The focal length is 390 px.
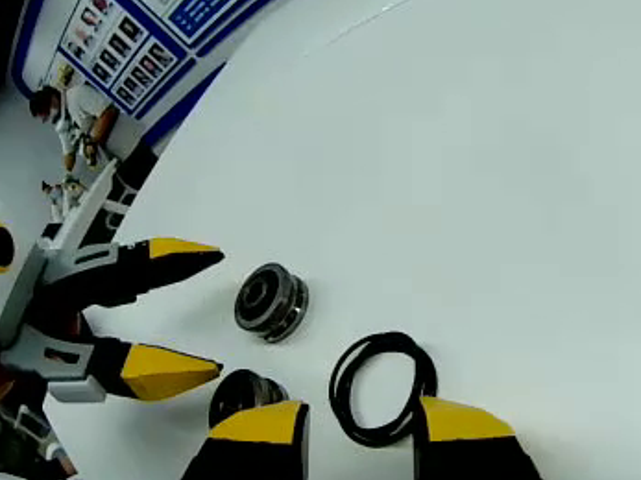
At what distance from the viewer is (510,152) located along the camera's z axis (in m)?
0.169

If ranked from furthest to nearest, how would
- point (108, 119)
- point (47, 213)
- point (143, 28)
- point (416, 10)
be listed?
1. point (47, 213)
2. point (143, 28)
3. point (108, 119)
4. point (416, 10)

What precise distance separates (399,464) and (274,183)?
0.243 metres

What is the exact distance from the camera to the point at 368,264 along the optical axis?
0.195 metres

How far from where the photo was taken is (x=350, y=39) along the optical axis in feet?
1.391

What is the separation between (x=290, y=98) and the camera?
425 mm

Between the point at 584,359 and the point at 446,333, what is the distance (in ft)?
0.183

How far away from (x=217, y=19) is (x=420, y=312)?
2721 millimetres

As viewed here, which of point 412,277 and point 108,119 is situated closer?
point 412,277

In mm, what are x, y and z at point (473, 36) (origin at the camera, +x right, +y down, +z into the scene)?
(114, -155, 251)

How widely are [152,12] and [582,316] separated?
3040 mm

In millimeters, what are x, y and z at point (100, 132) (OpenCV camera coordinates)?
(-1276, -592, 1933)

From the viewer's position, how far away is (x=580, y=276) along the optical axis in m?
0.117

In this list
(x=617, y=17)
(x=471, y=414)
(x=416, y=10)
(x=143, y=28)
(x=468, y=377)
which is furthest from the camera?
(x=143, y=28)

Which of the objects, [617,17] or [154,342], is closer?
[617,17]

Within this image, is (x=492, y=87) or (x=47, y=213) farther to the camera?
(x=47, y=213)

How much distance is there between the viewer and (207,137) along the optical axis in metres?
0.582

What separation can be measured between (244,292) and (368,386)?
0.311ft

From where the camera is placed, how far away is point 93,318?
1.655ft

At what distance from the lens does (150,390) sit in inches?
6.64

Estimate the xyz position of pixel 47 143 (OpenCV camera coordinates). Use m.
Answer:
(-3.127, -1.022, 3.540)

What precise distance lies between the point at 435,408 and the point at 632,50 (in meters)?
0.206

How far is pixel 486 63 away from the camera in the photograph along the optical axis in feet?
0.724
